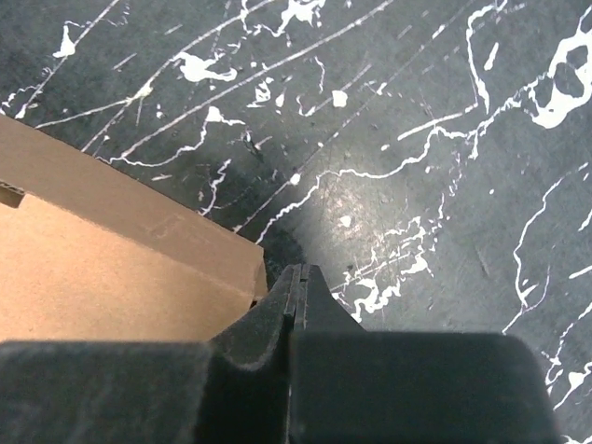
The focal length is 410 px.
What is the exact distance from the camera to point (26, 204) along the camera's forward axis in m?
0.098

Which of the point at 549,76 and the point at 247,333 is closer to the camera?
the point at 247,333

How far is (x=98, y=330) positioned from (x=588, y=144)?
19.6cm

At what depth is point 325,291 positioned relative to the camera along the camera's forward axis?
11.2cm

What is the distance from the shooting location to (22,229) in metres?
0.099

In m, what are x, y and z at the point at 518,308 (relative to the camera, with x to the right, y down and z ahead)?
(0.100, 0.039, 0.174)

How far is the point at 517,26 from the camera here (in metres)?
0.158

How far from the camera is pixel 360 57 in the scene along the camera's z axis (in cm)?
15.8

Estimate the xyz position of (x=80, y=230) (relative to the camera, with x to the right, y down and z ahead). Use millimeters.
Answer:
(-52, 2, 100)

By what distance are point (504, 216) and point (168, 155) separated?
142mm

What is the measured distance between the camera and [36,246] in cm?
10.0

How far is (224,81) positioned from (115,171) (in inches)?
2.06

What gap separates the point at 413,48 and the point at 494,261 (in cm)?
9.6

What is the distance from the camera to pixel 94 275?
0.336ft

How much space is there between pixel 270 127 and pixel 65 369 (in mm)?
137

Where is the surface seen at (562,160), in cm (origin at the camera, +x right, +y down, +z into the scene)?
(11.5, -2.6, 16.6)

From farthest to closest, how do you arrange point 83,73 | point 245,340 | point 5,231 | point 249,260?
point 83,73, point 249,260, point 5,231, point 245,340

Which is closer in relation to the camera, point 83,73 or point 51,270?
point 51,270

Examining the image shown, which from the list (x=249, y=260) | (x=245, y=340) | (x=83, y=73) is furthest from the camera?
(x=83, y=73)

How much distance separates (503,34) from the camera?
0.158m

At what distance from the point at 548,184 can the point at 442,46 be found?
0.075m

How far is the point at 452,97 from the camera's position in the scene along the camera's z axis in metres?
0.161
